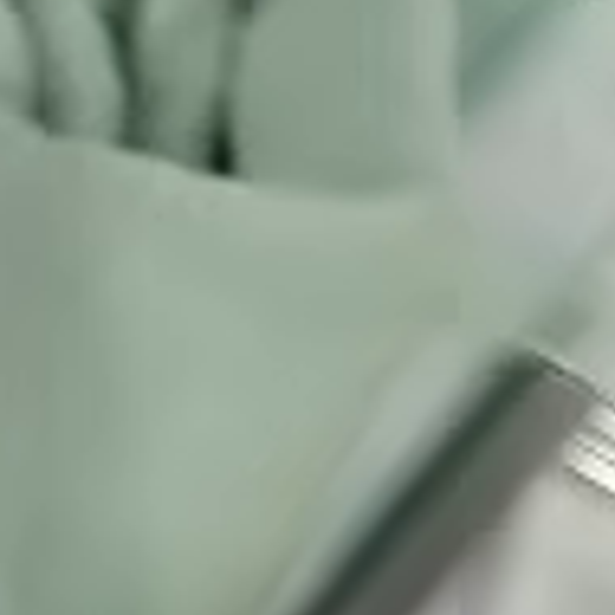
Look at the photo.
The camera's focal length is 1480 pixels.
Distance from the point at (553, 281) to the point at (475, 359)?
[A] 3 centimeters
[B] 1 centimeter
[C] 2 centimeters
A
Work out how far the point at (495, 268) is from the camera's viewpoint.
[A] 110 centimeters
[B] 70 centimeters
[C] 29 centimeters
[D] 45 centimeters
D
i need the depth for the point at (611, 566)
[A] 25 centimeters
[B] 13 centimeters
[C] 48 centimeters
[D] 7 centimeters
C
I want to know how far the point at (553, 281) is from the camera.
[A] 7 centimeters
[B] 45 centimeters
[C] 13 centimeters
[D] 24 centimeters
B
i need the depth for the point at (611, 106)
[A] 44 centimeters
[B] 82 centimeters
A
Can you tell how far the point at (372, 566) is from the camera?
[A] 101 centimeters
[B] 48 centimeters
B
